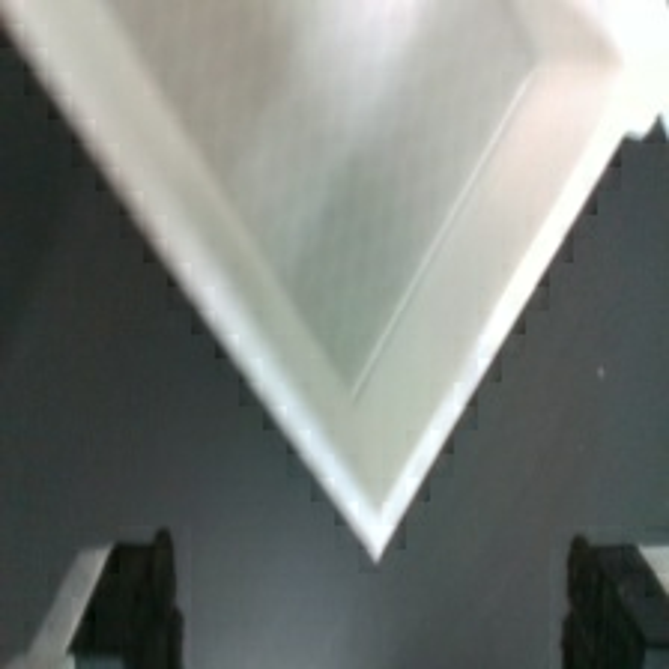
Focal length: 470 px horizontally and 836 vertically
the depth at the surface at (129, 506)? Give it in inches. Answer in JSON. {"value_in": 5.7}
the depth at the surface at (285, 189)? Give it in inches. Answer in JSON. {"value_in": 5.3}
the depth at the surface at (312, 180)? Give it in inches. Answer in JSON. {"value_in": 5.3}
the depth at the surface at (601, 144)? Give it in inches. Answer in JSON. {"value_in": 3.9}
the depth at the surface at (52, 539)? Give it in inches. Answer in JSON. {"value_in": 5.7}
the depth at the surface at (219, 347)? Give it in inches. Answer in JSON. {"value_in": 5.5}
